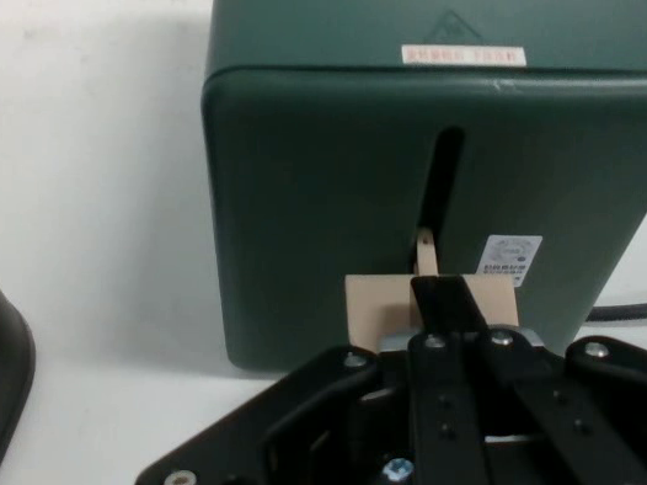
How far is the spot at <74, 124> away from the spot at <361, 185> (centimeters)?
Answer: Just about 24 cm.
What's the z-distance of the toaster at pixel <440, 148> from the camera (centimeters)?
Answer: The depth is 20 cm.
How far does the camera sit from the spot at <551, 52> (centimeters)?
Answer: 19 cm.
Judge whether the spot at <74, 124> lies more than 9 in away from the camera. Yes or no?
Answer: Yes
